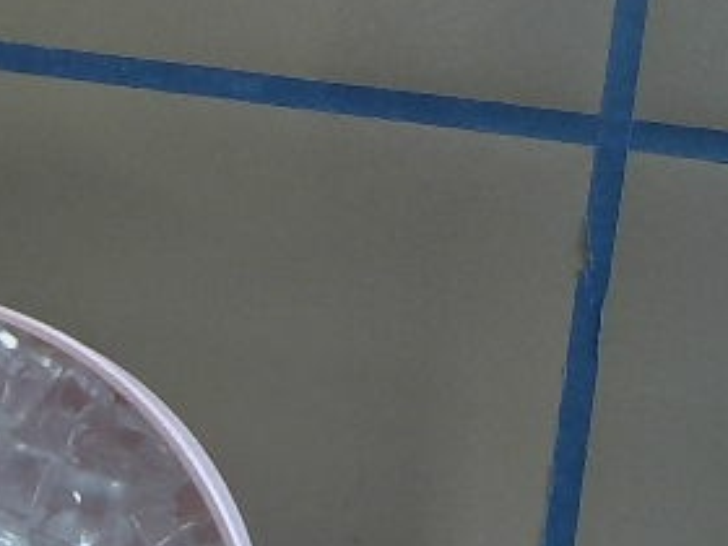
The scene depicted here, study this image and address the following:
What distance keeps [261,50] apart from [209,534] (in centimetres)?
15.8

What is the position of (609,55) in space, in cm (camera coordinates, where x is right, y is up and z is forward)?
(7.9, 7.0, 38.3)

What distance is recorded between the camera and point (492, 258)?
1.268 feet

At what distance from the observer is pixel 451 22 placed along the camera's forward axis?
1.279 feet

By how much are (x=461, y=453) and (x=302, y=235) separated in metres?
0.087

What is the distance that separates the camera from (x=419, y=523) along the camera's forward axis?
0.388 metres

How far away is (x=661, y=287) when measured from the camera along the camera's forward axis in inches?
14.94

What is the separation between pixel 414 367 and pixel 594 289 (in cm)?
6.3

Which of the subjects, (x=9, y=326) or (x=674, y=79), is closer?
(x=9, y=326)

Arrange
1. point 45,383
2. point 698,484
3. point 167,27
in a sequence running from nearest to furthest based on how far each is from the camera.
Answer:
point 45,383
point 698,484
point 167,27

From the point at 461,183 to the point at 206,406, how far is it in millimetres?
110

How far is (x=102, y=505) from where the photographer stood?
34.4 cm

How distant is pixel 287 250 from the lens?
15.55 inches

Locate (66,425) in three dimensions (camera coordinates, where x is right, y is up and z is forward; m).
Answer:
(-0.084, -0.043, 0.346)

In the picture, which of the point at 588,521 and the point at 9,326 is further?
the point at 588,521

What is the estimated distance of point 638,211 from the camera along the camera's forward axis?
0.381m

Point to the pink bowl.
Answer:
(84, 347)

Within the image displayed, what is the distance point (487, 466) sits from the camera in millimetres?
385
